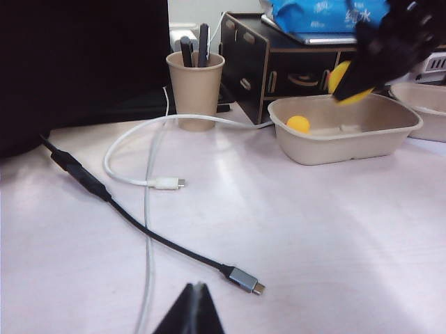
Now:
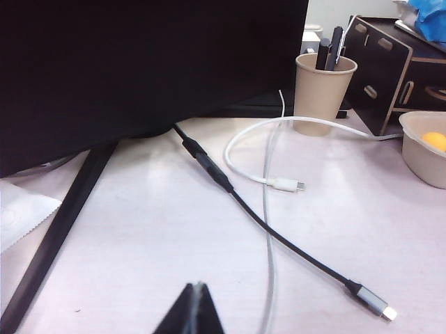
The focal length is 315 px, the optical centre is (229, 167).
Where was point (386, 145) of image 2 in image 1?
[264, 132]
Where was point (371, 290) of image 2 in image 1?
[243, 270]
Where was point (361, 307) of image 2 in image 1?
[235, 288]
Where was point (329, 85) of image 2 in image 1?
[202, 81]
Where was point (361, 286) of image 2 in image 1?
[233, 268]
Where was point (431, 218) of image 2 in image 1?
[299, 193]
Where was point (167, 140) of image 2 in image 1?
[38, 155]
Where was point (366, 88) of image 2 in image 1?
[241, 81]
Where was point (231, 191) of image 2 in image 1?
[109, 199]
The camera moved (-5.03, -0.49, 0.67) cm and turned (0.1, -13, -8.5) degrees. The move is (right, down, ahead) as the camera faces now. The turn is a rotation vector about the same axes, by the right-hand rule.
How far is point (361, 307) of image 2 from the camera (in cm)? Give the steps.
Match in image 1: (235, 288)
Lens distortion: small
Without the rotation = (235, 288) rotated by (-0.1, 13, 8.5) degrees = (289, 296)
Disparity in x = 289 - 361 = -72 px
Pixels from centre = 289 - 229 = 60 px
Depth = (focal length * move right - pixels from centre * move ahead) / disparity = (315 * (-5.03) - 60 * 0.67) / (-72) = (-1584.45 - 40.2) / (-72) = -1624.65 / (-72) = 22.6 cm
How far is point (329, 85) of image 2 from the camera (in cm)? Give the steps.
Match in image 1: (202, 81)
Lens distortion: small
Without the rotation = (202, 81) rotated by (-0.1, 13, 8.5) degrees = (287, 83)
Disparity in x = 287 - 329 = -42 px
Pixels from centre = 287 - 229 = 58 px
Depth = (focal length * move right - pixels from centre * move ahead) / disparity = (315 * (-5.03) - 58 * 0.67) / (-42) = (-1584.45 - 38.86) / (-42) = -1623.31 / (-42) = 38.7 cm
